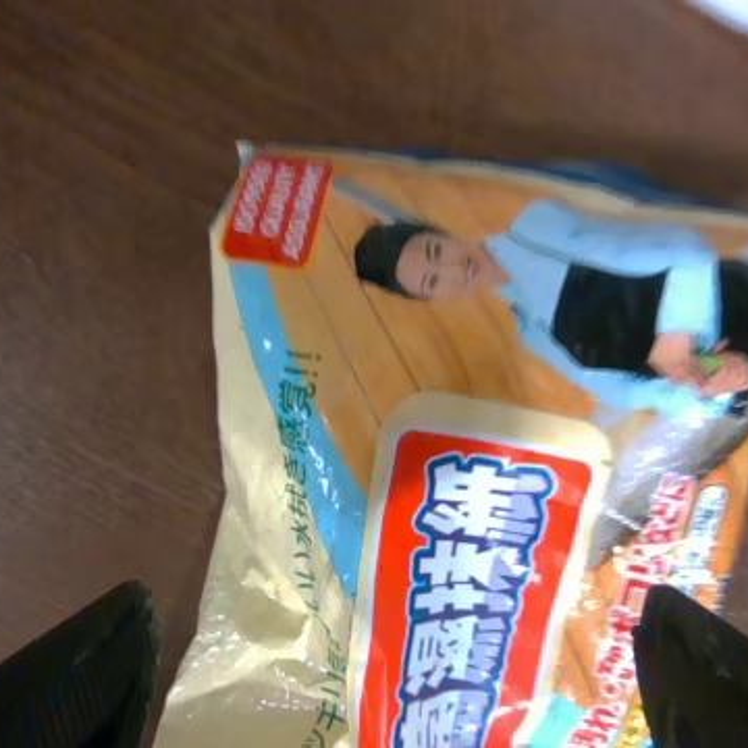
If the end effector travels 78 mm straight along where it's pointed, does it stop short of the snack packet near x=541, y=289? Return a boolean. false
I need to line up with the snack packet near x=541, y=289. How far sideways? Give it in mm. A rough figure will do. right: 26 mm
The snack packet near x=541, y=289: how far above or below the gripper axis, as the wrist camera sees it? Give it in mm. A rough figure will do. up: 34 mm
